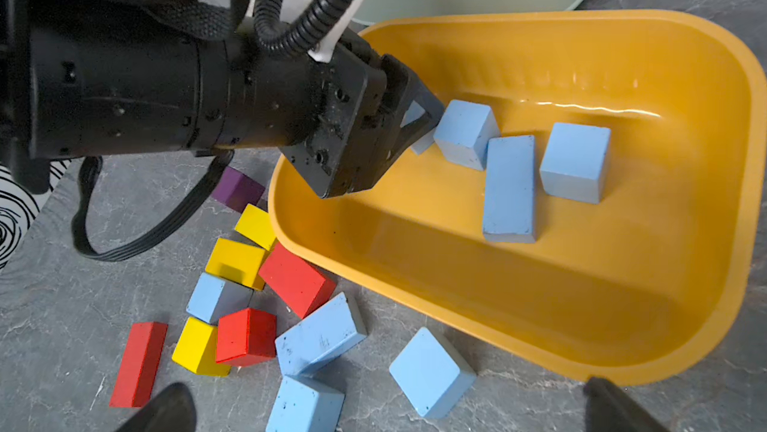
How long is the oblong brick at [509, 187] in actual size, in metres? 0.062m.
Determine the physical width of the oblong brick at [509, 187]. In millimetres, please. 29mm.
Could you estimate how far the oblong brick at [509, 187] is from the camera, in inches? 9.5in.
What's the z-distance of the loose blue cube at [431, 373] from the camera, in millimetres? 206mm.
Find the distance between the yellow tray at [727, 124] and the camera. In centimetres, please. 18.1cm.
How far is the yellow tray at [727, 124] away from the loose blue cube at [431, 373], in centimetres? 17.7cm.
